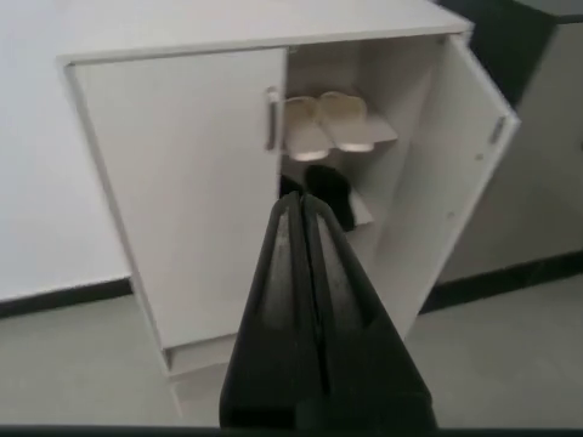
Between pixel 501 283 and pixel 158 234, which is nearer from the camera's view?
pixel 158 234

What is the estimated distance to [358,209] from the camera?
0.917 m

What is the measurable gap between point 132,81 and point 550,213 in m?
1.014

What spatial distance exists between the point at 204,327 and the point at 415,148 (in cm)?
55.2

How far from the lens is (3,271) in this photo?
0.915 meters

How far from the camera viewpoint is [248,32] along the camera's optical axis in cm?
46.4

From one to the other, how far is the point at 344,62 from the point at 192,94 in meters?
0.473

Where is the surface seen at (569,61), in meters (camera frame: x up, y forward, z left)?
(0.252, 0.659, -0.443)

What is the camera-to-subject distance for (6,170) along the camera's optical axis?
749mm

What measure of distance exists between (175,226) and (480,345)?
3.194 feet

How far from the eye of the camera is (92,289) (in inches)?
40.98

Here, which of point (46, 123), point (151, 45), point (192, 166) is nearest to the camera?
point (151, 45)

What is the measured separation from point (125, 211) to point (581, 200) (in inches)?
41.92

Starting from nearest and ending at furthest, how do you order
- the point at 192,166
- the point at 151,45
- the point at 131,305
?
the point at 151,45 < the point at 192,166 < the point at 131,305

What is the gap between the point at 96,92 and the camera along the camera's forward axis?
42.9 centimetres

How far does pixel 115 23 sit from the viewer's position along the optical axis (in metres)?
0.454

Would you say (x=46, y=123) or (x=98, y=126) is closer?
(x=98, y=126)

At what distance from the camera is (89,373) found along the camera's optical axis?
945 millimetres

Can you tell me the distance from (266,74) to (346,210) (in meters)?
0.458

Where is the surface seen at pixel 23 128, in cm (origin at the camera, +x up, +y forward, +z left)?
(16.9, 70.7, 50.0)

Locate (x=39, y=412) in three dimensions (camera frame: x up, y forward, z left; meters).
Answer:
(-0.451, 0.873, 0.586)

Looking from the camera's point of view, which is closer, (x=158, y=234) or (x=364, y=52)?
(x=158, y=234)

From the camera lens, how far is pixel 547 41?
0.617 meters
